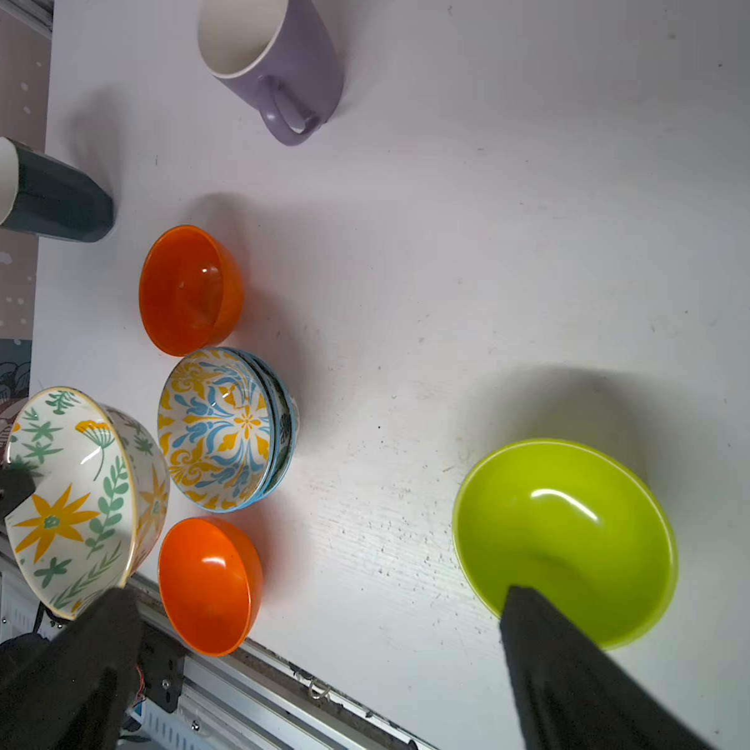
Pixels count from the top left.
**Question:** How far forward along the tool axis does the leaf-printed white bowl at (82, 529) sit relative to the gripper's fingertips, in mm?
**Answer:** 135 millimeters.

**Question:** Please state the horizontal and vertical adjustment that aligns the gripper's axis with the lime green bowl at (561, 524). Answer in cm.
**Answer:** Right: 15.7 centimeters and down: 11.8 centimeters.

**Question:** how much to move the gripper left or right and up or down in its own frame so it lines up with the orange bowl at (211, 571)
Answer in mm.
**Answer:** Left: 105 millimeters and down: 254 millimeters.

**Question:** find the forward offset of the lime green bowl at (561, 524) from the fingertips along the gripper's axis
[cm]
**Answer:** 14.2 centimeters.

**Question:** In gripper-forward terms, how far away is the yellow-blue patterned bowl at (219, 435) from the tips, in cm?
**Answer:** 24.6 centimeters.

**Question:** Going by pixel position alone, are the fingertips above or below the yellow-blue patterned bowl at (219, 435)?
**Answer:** Below.

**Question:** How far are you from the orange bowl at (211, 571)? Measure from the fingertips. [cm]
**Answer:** 35.1 centimeters.

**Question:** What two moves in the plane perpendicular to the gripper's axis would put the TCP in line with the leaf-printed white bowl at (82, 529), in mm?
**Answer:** Left: 153 millimeters and down: 117 millimeters.

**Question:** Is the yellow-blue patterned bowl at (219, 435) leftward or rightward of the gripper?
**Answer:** Left.

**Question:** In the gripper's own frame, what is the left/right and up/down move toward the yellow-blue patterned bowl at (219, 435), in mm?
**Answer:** Left: 89 millimeters and down: 126 millimeters.

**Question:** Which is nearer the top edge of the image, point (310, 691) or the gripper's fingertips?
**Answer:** The gripper's fingertips.

